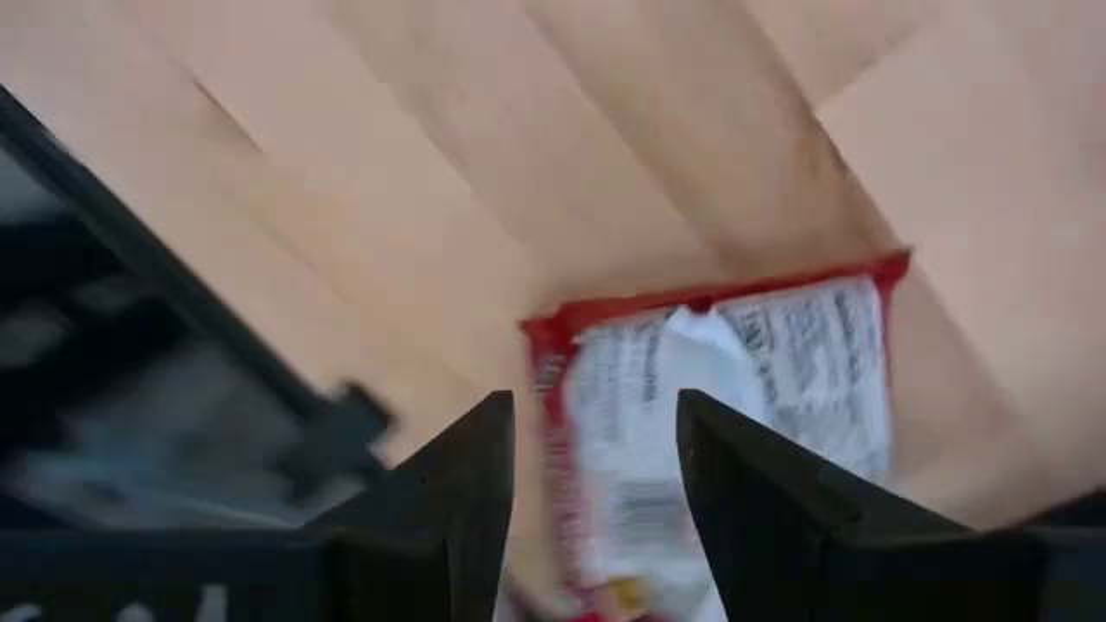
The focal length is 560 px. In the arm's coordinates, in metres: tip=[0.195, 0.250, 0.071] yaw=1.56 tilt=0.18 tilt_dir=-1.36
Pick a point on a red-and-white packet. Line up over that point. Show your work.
Red-and-white packet: at (797, 374)
Going straight down, the gripper lands at: (623, 275)
Offset right in the image ≈ 0.051 m
Offset up in the image ≈ -0.017 m
Image right, in the arm's axes = (cos(yaw), sin(yaw)) = (cos(1.56), sin(1.56)) = (0.011, 1.000)
Image up, in the arm's axes = (-sin(yaw), cos(yaw)) = (-1.000, 0.011)
Move = offset right * image right + offset up * image up = 0.051 * (0.011, 1.000) + (-0.017) * (-1.000, 0.011) = (0.018, 0.051) m
Goal = tip + move = (0.195, 0.250) + (0.018, 0.051) = (0.213, 0.301) m
Distance to move = sqrt(0.018^2 + 0.051^2) = 0.054 m
Lined up to begin with (within 0.02 m)? 0.054 >= 0.02, so no
